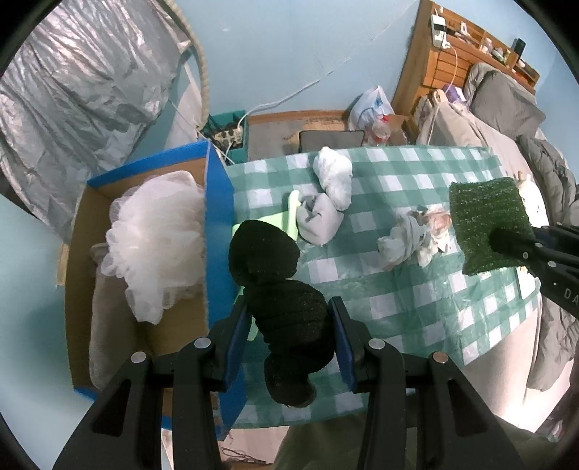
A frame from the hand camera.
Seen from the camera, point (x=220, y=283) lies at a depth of 0.206 m.
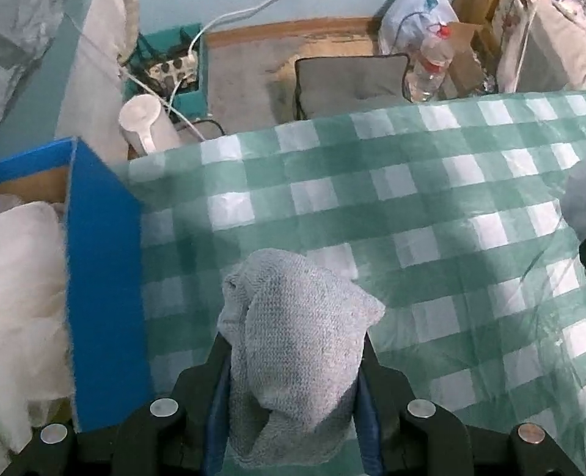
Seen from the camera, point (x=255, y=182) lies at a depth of 0.307 m.
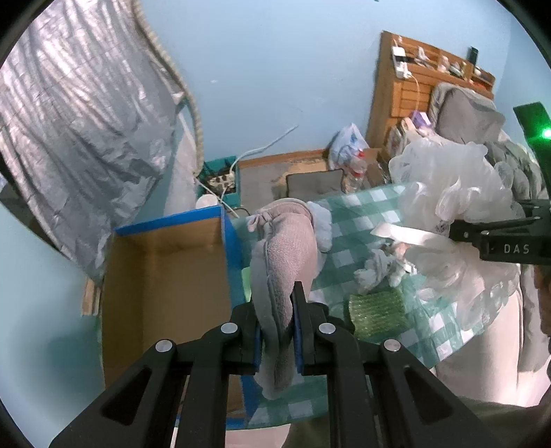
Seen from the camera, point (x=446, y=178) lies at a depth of 0.126 m.
